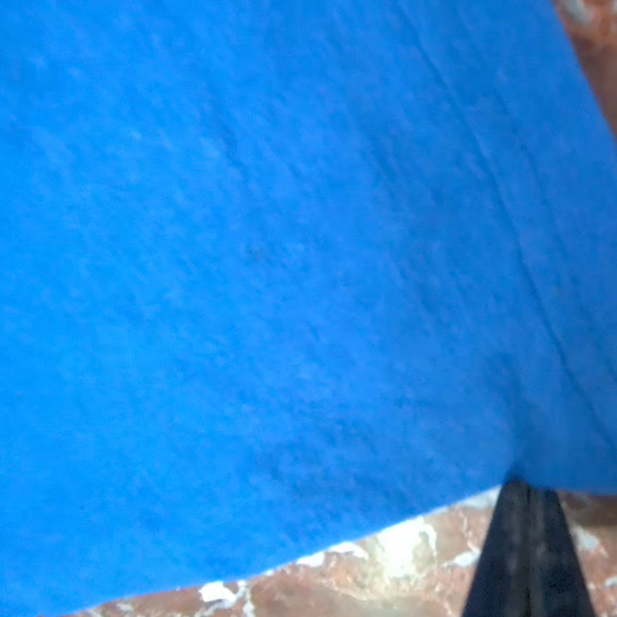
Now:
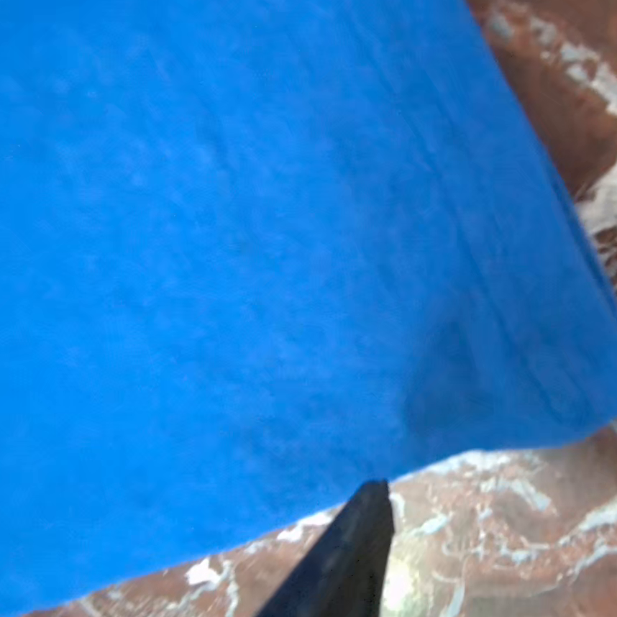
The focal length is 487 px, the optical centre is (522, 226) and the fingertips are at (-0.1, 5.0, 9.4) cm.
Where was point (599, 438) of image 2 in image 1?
out of view
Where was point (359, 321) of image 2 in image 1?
[393, 344]
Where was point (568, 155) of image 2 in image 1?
out of view
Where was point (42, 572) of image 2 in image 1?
[42, 583]
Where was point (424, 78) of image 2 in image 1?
[482, 65]
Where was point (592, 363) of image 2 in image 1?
out of view
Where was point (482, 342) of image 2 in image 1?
[538, 376]
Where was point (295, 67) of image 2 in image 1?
[321, 47]
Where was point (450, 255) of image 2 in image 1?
[504, 277]
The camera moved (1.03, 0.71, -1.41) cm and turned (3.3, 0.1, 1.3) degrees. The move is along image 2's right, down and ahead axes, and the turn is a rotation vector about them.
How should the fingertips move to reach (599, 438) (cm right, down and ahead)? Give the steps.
In image 1: out of view, so can't triangulate
Depth ≈ 10.1 cm
Right of the camera ≈ 1.6 cm
Down from the camera ≈ 4.1 cm
Offset = (right, down, depth) − fingertips = (1.6, 4.1, 10.1) − (-0.1, 5.0, 9.4) = (1.7, -0.9, 0.7) cm
Between the fingers? maybe
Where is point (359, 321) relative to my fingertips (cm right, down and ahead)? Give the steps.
In image 1: (393, 344)
Lens distortion: small
With the camera's turn undone = (393, 344) rotated by (-3.3, -0.1, -1.3) degrees = (393, 377)
Shift in y = 377 − 321 = 56 px
Pixels from centre = 377 − 226 = 151 px
Depth = (focal length × move down − pixels from centre × move ahead) ÷ shift = (487 × 0.71 − 151 × (-1.41)) ÷ 56 = (345.77 − (-212.91)) ÷ 56 = 558.68 ÷ 56 = 10.0 cm
Right of the camera ≈ -3.3 cm
Down from the camera ≈ 1.8 cm
Offset = (right, down, depth) − fingertips = (-3.3, 1.8, 10.0) − (-0.1, 5.0, 9.4) = (-3.2, -3.2, 0.6) cm
Between the fingers? no
